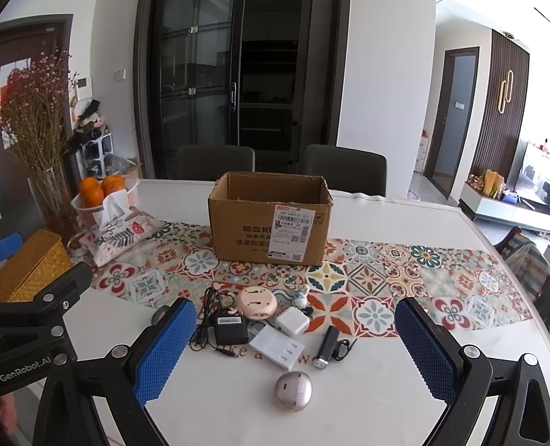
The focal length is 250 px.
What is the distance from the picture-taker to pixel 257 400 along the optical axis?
280 millimetres

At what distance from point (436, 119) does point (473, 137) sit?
3.617ft

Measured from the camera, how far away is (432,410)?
0.232 meters

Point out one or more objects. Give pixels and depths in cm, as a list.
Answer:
- white charger cube (291, 321): 37.1 cm
- silvery dome (293, 390): 26.7 cm
- flat white box (277, 347): 34.2 cm
- patterned runner (371, 274): 50.2 cm
- black adapter (232, 331): 35.4 cm
- open cardboard box (270, 221): 46.4 cm

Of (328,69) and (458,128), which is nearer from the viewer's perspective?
(328,69)

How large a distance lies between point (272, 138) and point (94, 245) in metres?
1.953

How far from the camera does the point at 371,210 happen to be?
2.471 ft

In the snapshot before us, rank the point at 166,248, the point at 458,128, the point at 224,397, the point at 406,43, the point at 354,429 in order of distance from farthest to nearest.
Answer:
1. the point at 458,128
2. the point at 406,43
3. the point at 166,248
4. the point at 224,397
5. the point at 354,429

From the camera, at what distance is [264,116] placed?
2.061 metres

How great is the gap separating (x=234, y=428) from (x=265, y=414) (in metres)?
0.049

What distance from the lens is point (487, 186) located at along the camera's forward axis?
1.868 m

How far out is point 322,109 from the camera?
1.654 metres

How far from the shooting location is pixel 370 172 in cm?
97.1

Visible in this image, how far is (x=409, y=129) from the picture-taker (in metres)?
1.417

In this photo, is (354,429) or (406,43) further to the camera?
(406,43)

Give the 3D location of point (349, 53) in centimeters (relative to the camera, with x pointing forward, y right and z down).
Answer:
(122.3, 43.9, -107.4)

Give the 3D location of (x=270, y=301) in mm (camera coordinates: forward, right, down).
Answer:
(403, -10, 133)

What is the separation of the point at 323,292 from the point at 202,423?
1.079 ft
